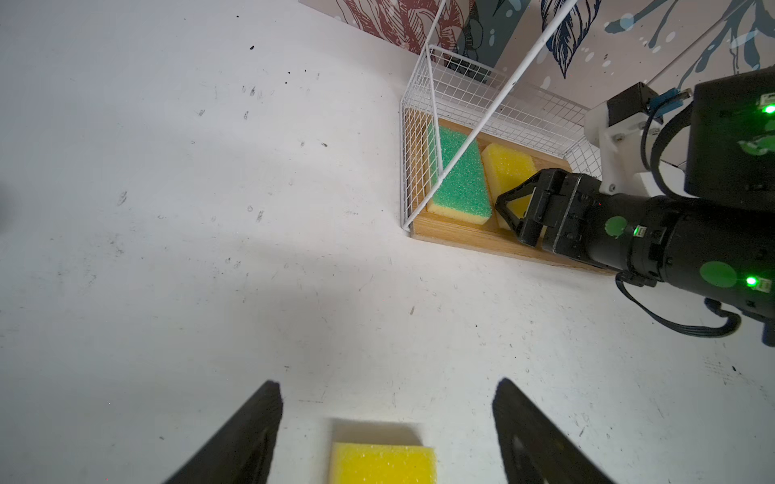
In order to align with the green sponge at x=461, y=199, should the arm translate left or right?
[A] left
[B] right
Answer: [B]
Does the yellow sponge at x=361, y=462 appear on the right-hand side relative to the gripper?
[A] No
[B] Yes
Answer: [A]
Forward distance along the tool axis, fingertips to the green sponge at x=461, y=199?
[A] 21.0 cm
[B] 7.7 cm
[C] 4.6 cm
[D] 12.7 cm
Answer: [A]
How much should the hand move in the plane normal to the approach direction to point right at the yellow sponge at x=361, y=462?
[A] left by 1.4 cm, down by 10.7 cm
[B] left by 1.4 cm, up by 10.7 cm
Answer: [A]
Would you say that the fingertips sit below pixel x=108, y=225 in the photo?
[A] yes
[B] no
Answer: [A]
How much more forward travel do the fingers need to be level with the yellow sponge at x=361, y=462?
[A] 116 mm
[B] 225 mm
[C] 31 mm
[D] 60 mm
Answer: [C]
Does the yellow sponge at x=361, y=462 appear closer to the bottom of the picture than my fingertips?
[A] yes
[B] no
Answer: [A]
